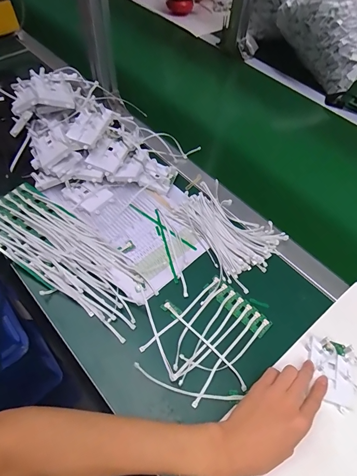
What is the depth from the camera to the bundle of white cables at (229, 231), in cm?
56.8
